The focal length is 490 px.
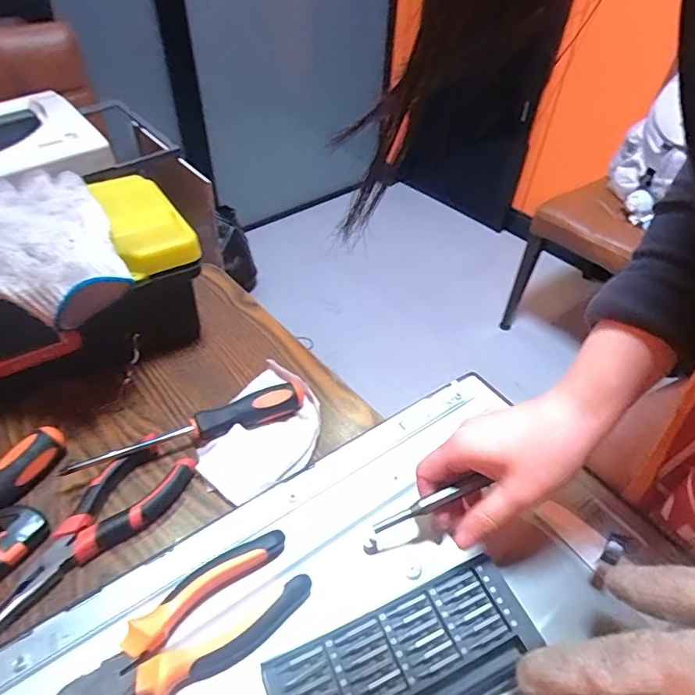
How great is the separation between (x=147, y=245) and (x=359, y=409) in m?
0.223

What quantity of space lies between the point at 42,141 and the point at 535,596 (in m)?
0.721

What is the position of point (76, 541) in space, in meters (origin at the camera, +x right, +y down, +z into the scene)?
(-0.179, 0.129, 0.326)

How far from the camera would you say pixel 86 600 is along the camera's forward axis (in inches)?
11.84

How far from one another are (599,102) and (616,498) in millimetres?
1596

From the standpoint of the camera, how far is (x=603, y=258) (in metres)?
1.547

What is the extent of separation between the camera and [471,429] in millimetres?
316

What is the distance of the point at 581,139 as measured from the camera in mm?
1634

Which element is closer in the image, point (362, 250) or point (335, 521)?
point (335, 521)

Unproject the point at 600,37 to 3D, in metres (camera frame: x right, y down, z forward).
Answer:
(0.724, -0.887, 1.404)

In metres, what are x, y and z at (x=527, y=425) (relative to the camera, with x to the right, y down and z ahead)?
(0.108, 0.047, 0.296)

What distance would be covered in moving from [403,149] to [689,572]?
6.201 feet

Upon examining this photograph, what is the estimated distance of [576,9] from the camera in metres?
1.387

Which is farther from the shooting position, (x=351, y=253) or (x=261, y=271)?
(x=351, y=253)

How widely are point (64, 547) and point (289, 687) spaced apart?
0.576 ft

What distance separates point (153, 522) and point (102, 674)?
105mm

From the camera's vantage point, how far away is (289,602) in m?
0.299

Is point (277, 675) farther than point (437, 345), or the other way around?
point (437, 345)

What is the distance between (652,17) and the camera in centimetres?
146.2

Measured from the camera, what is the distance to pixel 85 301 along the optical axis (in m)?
0.344

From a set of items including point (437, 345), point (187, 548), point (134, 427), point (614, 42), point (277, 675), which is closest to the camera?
point (277, 675)

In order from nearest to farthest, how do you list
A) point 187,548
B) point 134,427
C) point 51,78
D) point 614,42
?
1. point 187,548
2. point 134,427
3. point 51,78
4. point 614,42

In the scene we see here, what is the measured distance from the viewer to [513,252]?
6.192ft
